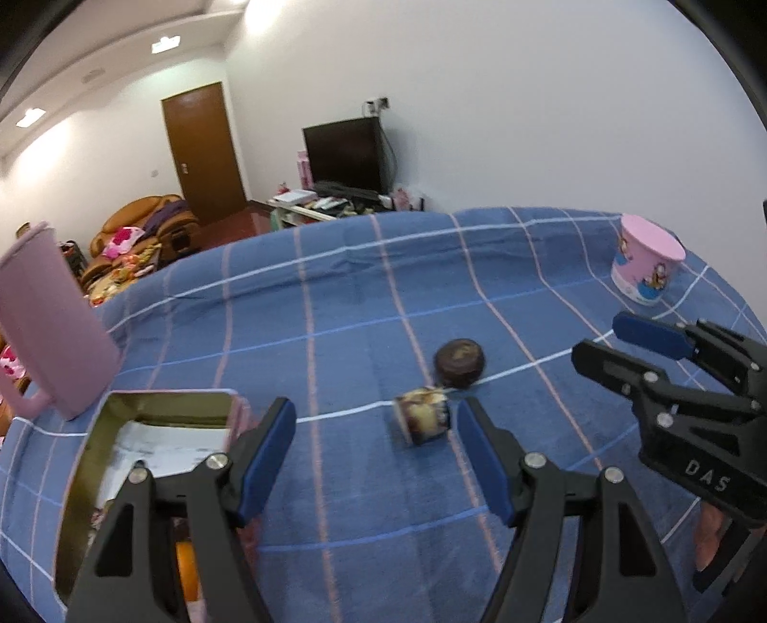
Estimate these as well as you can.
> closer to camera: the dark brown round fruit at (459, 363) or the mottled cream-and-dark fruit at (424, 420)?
the mottled cream-and-dark fruit
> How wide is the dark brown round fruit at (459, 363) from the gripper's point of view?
around 0.040 m
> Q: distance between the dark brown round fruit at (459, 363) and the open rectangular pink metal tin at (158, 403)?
around 0.232 m
